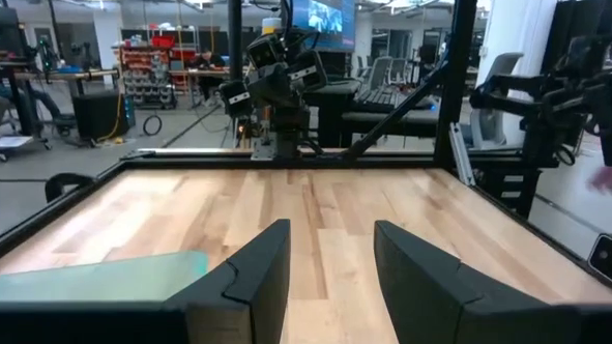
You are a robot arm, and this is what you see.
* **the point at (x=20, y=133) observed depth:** 311.8 centimetres.
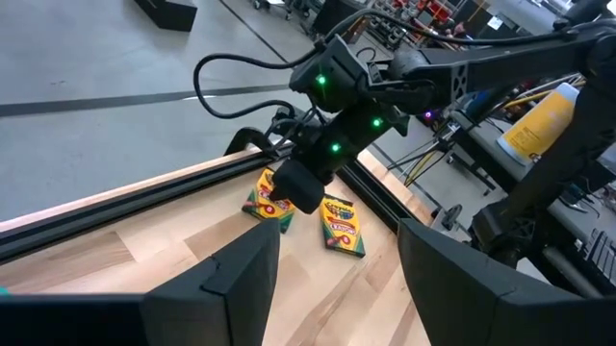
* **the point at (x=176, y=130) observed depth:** 173.4 centimetres.
